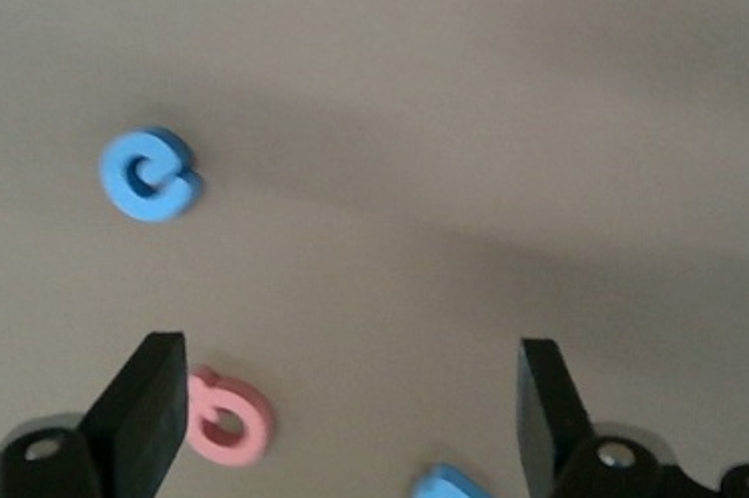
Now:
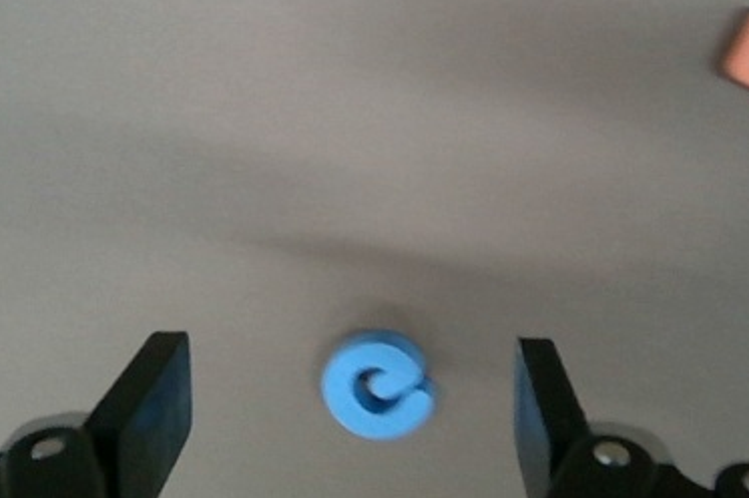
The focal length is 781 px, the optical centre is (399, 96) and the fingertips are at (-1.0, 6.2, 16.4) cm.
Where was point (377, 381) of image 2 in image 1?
[144, 168]
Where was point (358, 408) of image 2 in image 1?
[128, 191]
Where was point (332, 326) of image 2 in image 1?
[114, 118]
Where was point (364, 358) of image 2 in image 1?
[133, 146]
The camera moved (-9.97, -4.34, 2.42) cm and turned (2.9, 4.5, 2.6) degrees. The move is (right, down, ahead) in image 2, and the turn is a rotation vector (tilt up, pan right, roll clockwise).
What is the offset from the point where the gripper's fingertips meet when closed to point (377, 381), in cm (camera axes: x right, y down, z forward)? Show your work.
In image 1: (144, 168)
Lens distortion: small
Without the rotation = (144, 168) rotated by (-2.9, -4.5, -2.6) degrees = (77, 224)
Shift in x = 77 - 377 = -300 px
Pixels from centre = 77 - 399 = -322 px
Depth = (focal length * move right - pixels from centre * move ahead) / shift = (781 * (-9.97) - (-322) * 2.42) / (-300) = (-7786.57 - (-779.24)) / (-300) = -7007.33 / (-300) = 23.4 cm
Right of the camera = (x - centre x) * depth / focal length = (377 - 399) * 23.4 / 781 = -0.7 cm
Down from the camera = (y - centre y) * depth / focal length = (381 - 96) * 23.4 / 781 = 8.5 cm
From the fingertips = (right, down, depth) - fingertips = (-0.7, 8.5, 23.4) - (-1.0, 6.2, 16.4) = (0.3, 2.3, 7.0) cm
Between the fingers? no
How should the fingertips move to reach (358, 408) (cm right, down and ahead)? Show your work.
In image 1: (128, 191)
Lens distortion: small
Without the rotation = (128, 191) rotated by (-2.9, -4.5, -2.6) degrees = (60, 249)
Shift in x = 60 - 358 = -298 px
Pixels from centre = 60 - 399 = -339 px
Depth = (focal length * move right - pixels from centre * move ahead) / shift = (781 * (-9.97) - (-339) * 2.42) / (-298) = (-7786.57 - (-820.38)) / (-298) = -6966.19 / (-298) = 23.4 cm
Right of the camera = (x - centre x) * depth / focal length = (358 - 399) * 23.4 / 781 = -1.2 cm
Down from the camera = (y - centre y) * depth / focal length = (408 - 96) * 23.4 / 781 = 9.3 cm
From the fingertips = (right, down, depth) - fingertips = (-1.2, 9.3, 23.4) - (-1.0, 6.2, 16.4) = (-0.2, 3.1, 7.0) cm
Between the fingers? no
